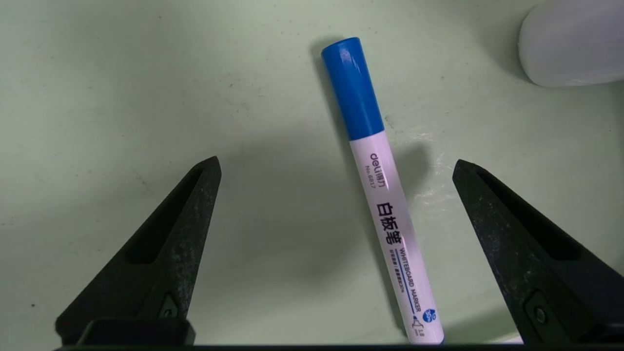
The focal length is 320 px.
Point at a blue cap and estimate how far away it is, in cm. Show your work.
Location: (343, 54)
Endpoints: (338, 41), (369, 135)
Apparent size = sqrt((369 - 338)^2 + (135 - 41)^2) = 99 px
Actual size: about 3.8 cm
Depth = focal length * actual size / apparent size = 320 * 3.8 / 99 = 12.3 cm
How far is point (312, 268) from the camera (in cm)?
14.9
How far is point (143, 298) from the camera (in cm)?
6.5
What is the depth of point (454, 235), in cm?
14.9
